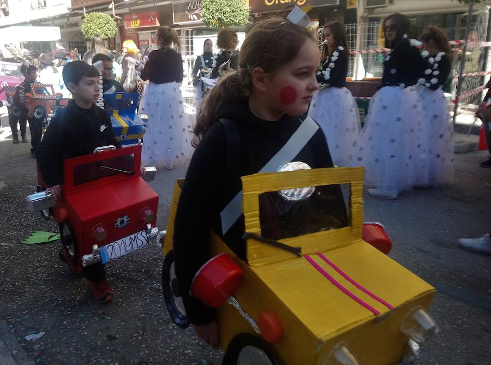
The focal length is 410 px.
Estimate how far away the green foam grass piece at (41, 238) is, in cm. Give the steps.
Edge pixels: (22, 241), (60, 237)
True span ≈ 36.7 cm
Apparent span = √((60 − 22)² + (241 − 237)²) = 38 px
Depth = focal length × true span / apparent span = 410 × 36.7 / 38 = 396.0 cm
